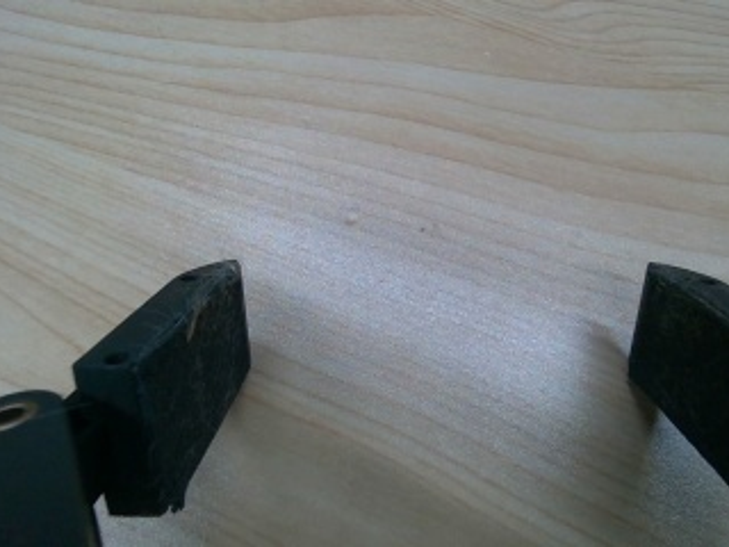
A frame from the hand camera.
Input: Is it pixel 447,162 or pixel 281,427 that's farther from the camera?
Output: Pixel 447,162.
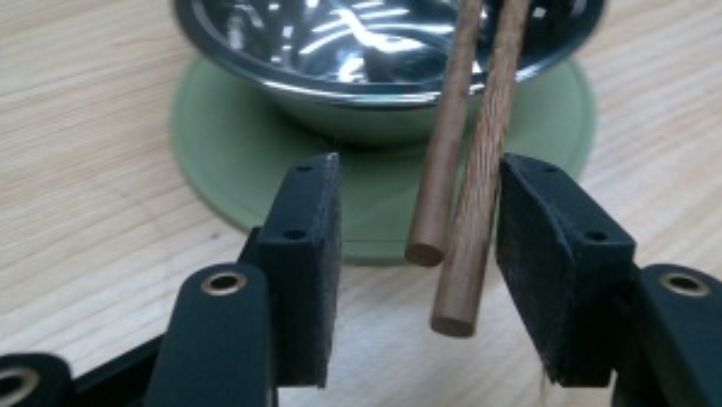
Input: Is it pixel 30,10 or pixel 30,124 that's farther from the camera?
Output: Pixel 30,10.
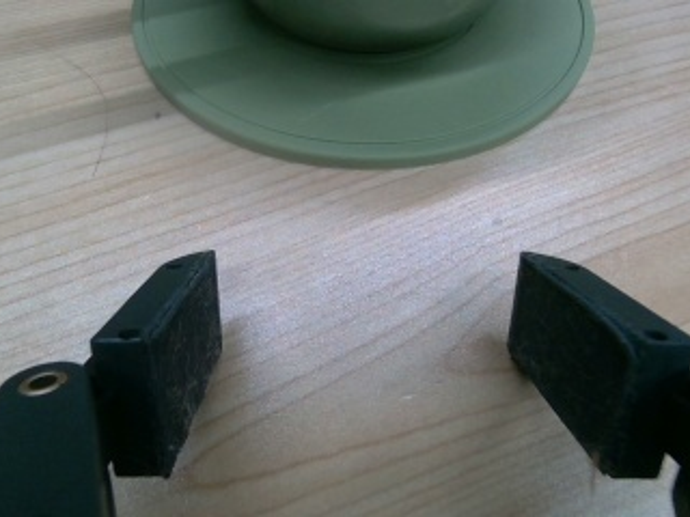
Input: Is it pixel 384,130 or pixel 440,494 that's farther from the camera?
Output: Pixel 384,130.
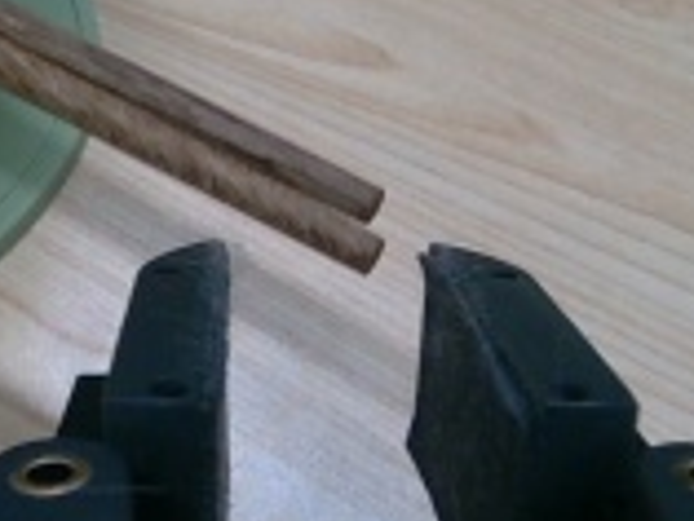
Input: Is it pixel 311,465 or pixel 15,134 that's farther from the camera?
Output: Pixel 15,134.
